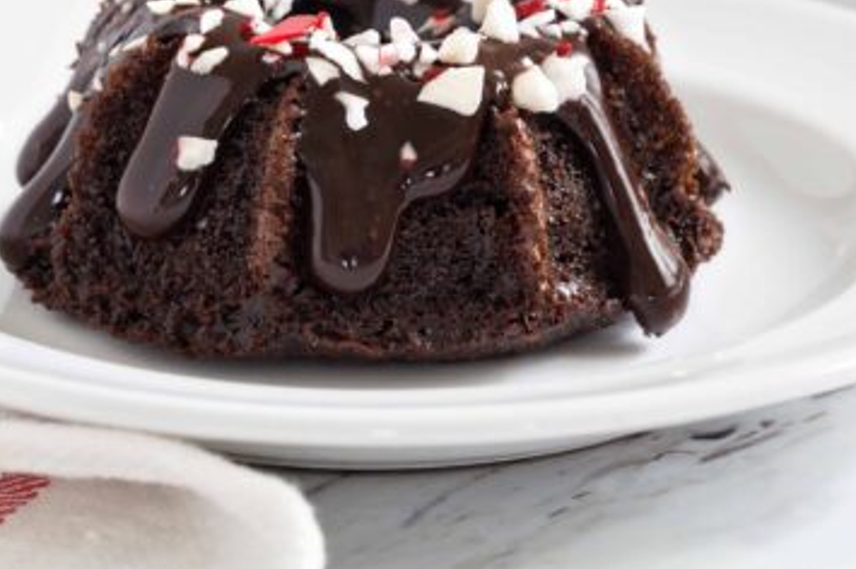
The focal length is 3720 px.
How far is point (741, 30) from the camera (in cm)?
63.1
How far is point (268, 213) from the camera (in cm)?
55.1
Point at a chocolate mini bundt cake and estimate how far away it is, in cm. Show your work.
Location: (367, 155)
Endpoints: (20, 162), (700, 148)
Span in the image = √((700 − 20)² + (162 − 148)²) = 680 px
Physical span ≈ 10.2 cm
Distance from the camera = focal length × physical span / span in the image = 3720 × 10.2 / 680 = 55.8 cm
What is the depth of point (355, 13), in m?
0.579
